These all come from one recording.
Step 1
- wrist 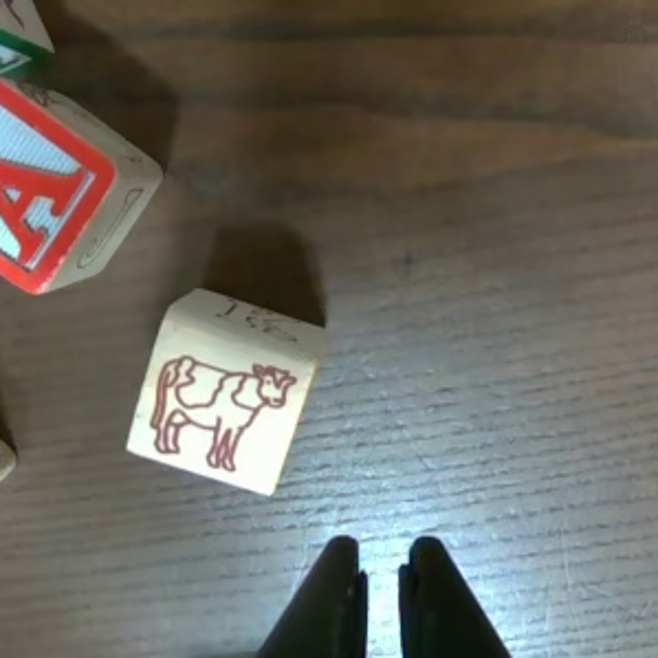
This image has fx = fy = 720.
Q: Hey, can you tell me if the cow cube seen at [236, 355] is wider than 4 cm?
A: Nope
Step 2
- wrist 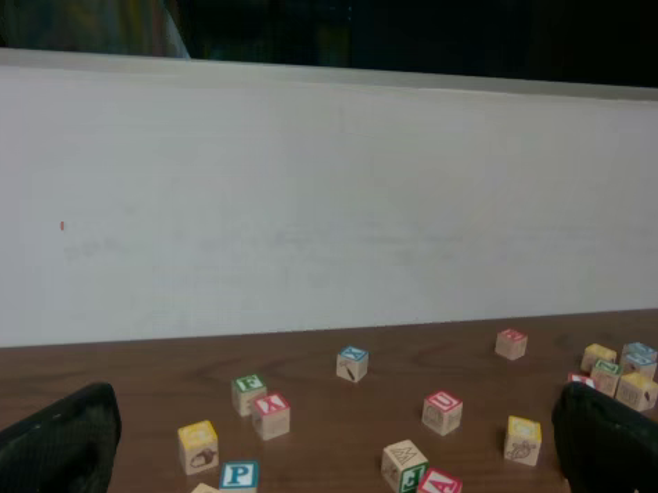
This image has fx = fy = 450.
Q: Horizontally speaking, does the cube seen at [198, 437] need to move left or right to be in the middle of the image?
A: right
